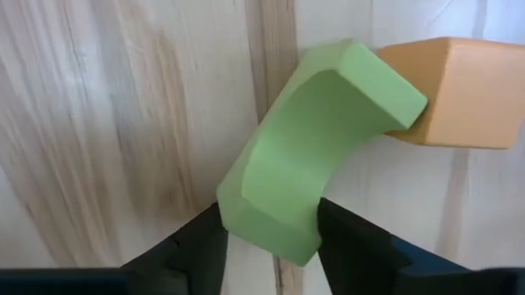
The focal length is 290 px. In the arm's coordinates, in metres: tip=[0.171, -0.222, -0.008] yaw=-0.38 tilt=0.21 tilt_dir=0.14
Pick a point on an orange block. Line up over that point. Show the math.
Orange block: pixel (458, 92)
Going straight down, the gripper lands at: (268, 211)
Offset right in the picture: about 0.044 m
Offset up in the picture: about 0.044 m
Picture right, in the arm's axes = (cos(yaw), sin(yaw)) = (cos(-0.38), sin(-0.38)) = (0.929, -0.371)
Picture up, in the arm's axes = (-sin(yaw), cos(yaw)) = (0.371, 0.929)
Move = offset right * picture right + offset up * picture up = 0.044 * (0.929, -0.371) + 0.044 * (0.371, 0.929) = (0.057, 0.025) m
Target = tip + move = (0.171, -0.222) + (0.057, 0.025) = (0.228, -0.197) m
Distance to move = sqrt(0.057^2 + 0.025^2) = 0.062 m
Lined up before moving (within 0.02 m)? 0.062 >= 0.02, so no
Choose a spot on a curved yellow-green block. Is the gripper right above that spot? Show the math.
Curved yellow-green block: pixel (312, 167)
Going straight down, the gripper lands at: (268, 211)
Offset right in the picture: about 0.009 m
Offset up in the picture: about 0.022 m
Picture right, in the arm's axes = (cos(yaw), sin(yaw)) = (cos(-0.38), sin(-0.38)) = (0.929, -0.371)
Picture up, in the arm's axes = (-sin(yaw), cos(yaw)) = (0.371, 0.929)
Move = offset right * picture right + offset up * picture up = 0.009 * (0.929, -0.371) + 0.022 * (0.371, 0.929) = (0.017, 0.017) m
Target = tip + move = (0.171, -0.222) + (0.017, 0.017) = (0.188, -0.205) m
Distance to move = sqrt(0.017^2 + 0.017^2) = 0.024 m
Lined up (within 0.02 m)? 0.024 >= 0.02, so no
